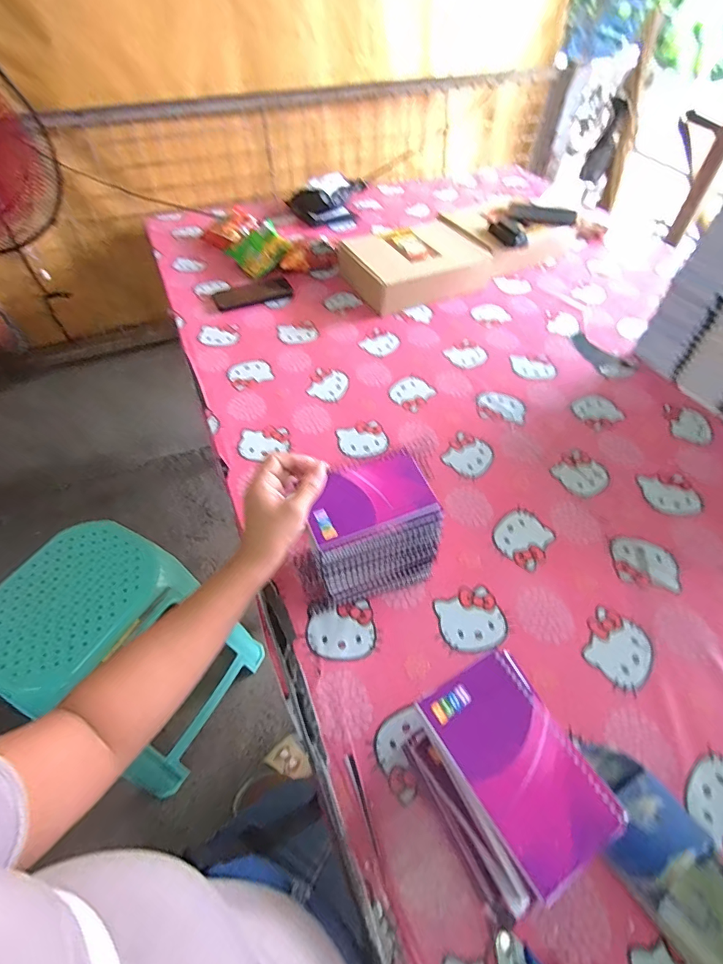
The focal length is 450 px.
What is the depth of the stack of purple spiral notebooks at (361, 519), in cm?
50.5
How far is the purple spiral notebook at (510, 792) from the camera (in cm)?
31.6
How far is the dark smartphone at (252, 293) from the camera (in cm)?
96.4
